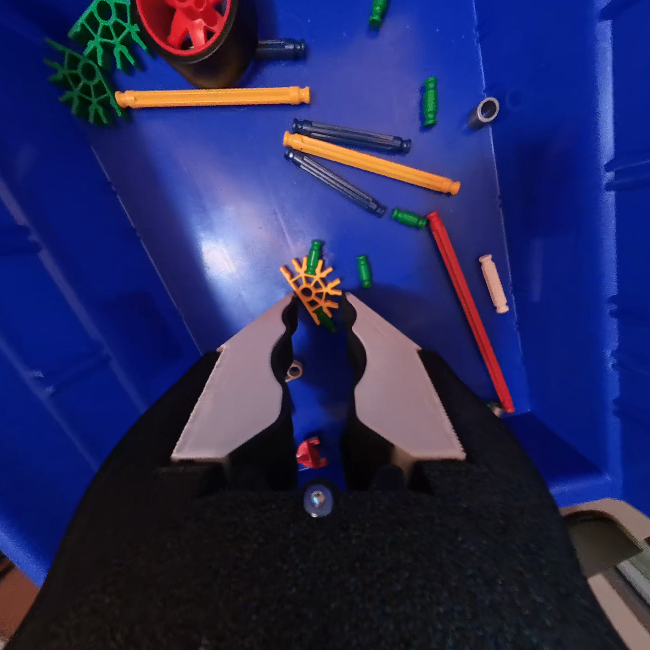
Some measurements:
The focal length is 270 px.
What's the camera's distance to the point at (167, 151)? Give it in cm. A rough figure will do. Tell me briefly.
Depth: 13 cm.
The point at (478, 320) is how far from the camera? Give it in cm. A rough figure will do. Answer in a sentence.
That's 15 cm.
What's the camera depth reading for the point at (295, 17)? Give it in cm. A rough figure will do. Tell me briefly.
Estimated at 12 cm.
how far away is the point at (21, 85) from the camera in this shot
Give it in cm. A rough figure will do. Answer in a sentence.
I'd say 11 cm.
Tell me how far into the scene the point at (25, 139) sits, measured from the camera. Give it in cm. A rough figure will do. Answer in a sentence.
It's about 10 cm away.
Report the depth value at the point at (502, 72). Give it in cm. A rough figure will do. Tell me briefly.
About 11 cm from the camera.
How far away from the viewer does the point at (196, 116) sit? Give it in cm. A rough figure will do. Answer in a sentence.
That's 13 cm.
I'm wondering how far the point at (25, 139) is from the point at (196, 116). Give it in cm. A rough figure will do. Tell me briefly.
Straight line: 7 cm.
